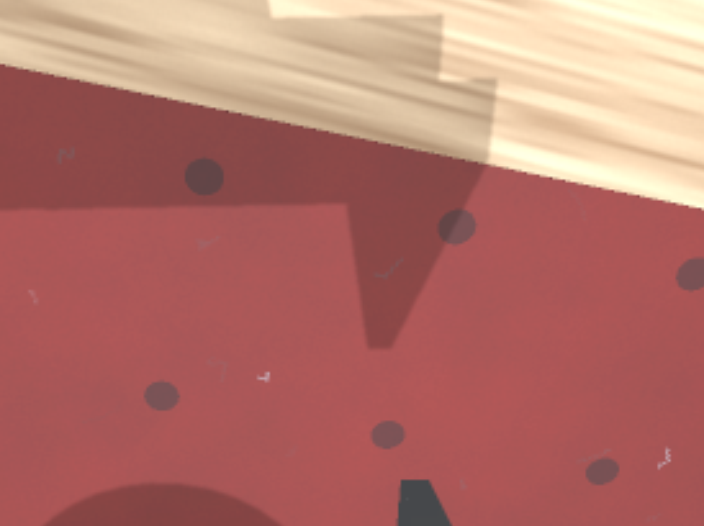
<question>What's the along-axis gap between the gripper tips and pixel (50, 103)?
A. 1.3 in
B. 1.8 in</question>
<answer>A</answer>
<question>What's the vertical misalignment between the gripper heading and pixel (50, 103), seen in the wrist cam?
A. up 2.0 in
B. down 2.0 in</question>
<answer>A</answer>
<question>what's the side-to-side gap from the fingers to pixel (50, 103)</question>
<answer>left 0.7 in</answer>
